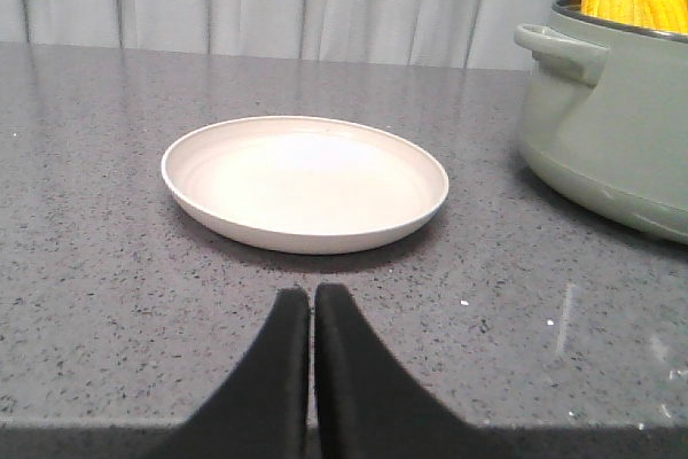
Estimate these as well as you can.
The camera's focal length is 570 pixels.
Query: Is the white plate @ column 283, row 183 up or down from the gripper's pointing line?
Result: down
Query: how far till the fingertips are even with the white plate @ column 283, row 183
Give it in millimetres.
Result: 281 millimetres
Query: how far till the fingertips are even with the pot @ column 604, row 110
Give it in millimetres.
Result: 251 millimetres
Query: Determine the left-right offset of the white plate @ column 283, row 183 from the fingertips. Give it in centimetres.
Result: 1.4 centimetres left
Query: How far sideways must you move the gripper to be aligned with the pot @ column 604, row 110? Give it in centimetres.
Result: 19.1 centimetres right
